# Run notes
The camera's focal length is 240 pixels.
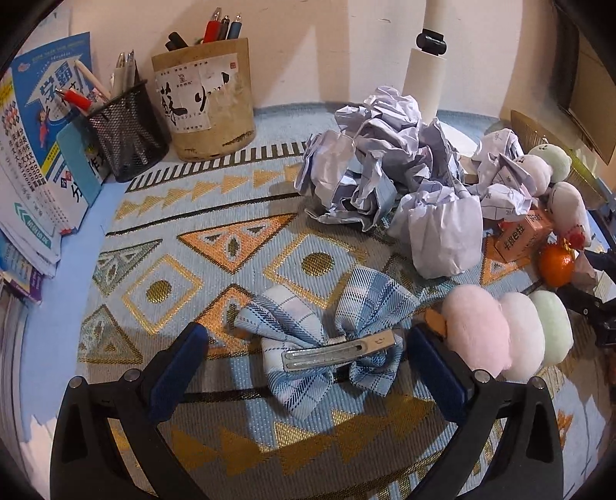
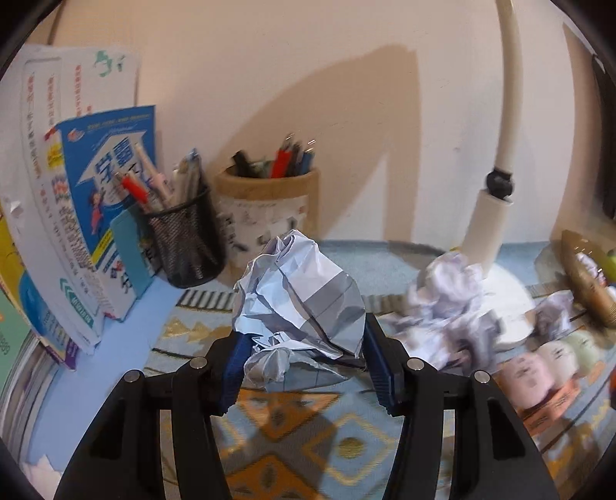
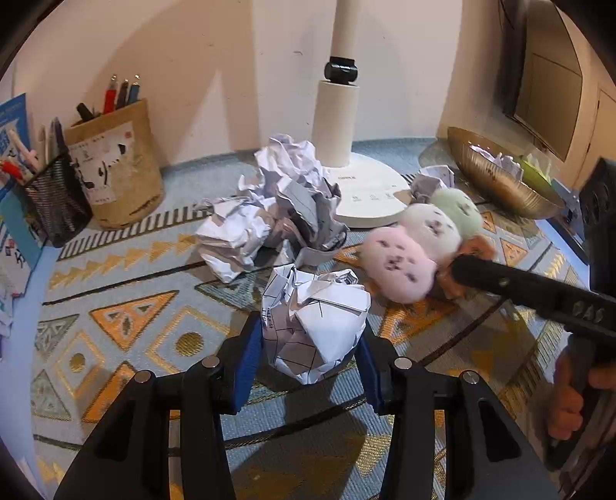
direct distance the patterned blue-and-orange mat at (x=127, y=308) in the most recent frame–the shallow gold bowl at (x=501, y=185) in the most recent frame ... 468 millimetres.
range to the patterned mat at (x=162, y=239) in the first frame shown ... 158 millimetres.
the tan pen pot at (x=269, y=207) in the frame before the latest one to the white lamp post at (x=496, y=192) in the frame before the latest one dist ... 244 millimetres.
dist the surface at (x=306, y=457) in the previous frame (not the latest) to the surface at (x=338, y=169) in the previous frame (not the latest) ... 286 millimetres.
